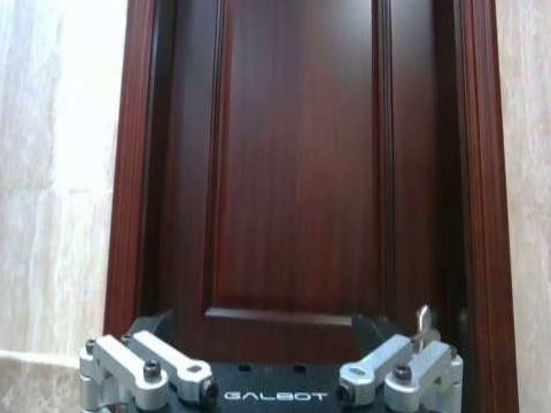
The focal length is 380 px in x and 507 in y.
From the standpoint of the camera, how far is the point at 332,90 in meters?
0.952

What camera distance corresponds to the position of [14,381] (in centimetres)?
79.7

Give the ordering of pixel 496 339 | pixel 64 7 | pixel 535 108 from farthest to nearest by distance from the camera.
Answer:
pixel 64 7 > pixel 535 108 > pixel 496 339

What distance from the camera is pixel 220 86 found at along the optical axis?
3.174 ft

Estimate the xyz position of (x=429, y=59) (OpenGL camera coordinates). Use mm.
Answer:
(373, 270, -938)

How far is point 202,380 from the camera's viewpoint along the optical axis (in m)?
0.133

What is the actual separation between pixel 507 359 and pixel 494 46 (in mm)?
490

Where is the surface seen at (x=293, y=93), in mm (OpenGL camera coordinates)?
(43, 216, -957)

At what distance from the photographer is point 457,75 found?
86.9 centimetres

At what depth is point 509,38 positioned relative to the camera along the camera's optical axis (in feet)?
2.823

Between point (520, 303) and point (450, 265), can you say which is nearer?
point (520, 303)

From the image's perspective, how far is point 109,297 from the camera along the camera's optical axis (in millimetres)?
826

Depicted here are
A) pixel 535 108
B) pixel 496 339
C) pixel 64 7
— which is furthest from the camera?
pixel 64 7

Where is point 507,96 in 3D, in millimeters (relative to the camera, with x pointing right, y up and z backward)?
(497, 177, -842)

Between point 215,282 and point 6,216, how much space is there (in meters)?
0.533

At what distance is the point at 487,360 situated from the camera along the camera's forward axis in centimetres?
75.7

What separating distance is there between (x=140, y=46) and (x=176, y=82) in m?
0.114

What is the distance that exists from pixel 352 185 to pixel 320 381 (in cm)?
80.5

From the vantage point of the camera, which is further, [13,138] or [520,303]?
[13,138]

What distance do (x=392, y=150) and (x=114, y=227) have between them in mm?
678

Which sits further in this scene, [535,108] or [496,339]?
[535,108]

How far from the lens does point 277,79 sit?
0.962 metres

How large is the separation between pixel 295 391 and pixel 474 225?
0.775 metres
